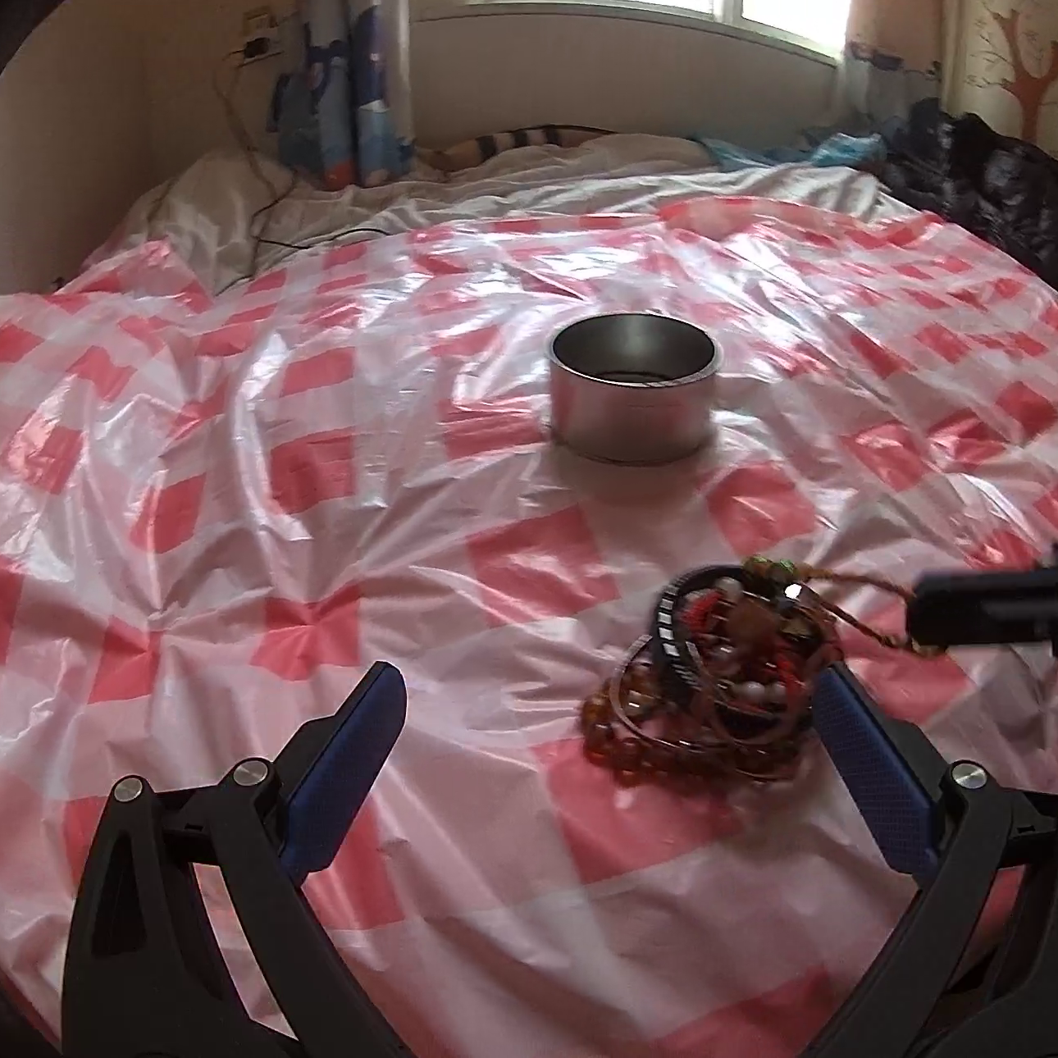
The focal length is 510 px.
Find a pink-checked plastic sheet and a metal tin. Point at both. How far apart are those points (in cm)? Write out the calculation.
Pink-checked plastic sheet: pixel (210, 508), depth ≈ 22.7 cm
Metal tin: pixel (625, 415), depth ≈ 24.4 cm
Difference across the image ≈ 24.2 cm
Depth difference = 24.4 - 22.7 = 1.7 cm
Straight-line distance = sqrt(difference across the image^2 + depth difference^2) = sqrt(24.2^2 + 1.7^2) = 24.3 cm
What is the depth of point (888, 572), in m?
0.211
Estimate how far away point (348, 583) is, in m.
0.216
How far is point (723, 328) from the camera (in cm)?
37.0
